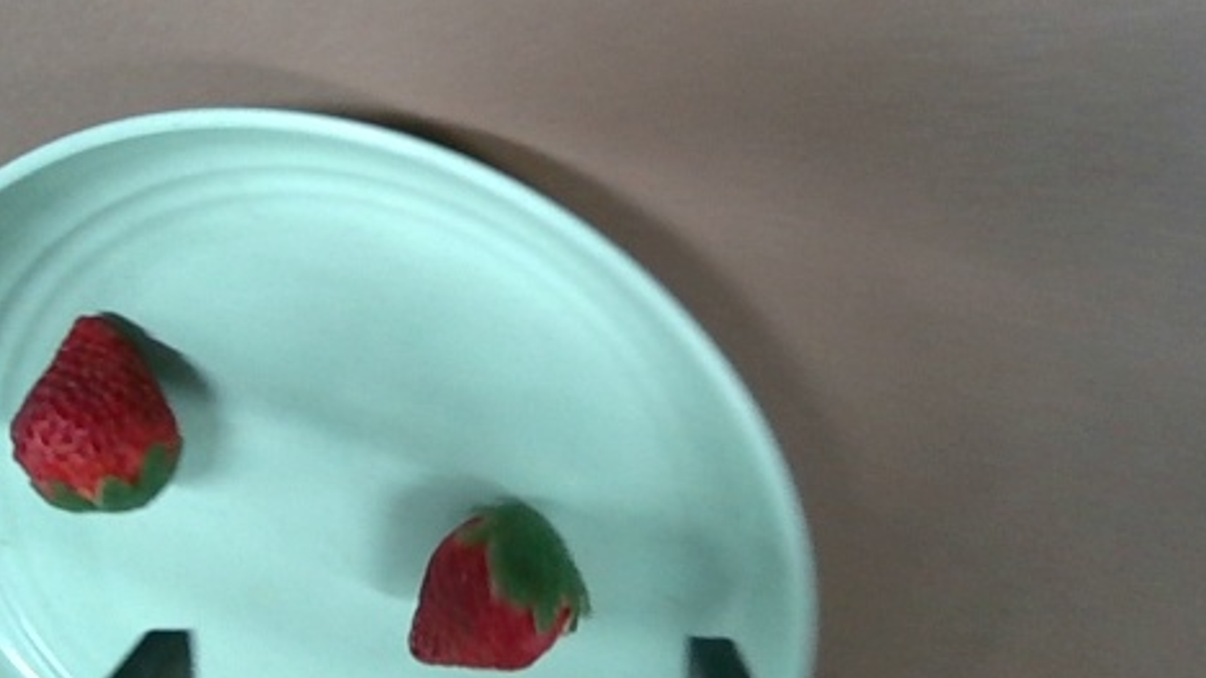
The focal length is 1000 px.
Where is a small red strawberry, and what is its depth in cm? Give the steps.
Pixel: (503, 591)
Edges: (421, 659), (559, 539)
Apparent size = √((559 − 421)² + (659 − 539)²) = 183 px
Real size ≈ 3.6 cm
Depth = focal length × real size ÷ apparent size = 1000 × 3.6 ÷ 183 = 19.7 cm
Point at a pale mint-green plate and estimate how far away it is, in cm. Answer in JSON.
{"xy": [411, 344], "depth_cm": 19.7}
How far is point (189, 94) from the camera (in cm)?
18.9
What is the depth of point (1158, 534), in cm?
19.2
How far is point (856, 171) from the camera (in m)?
0.175
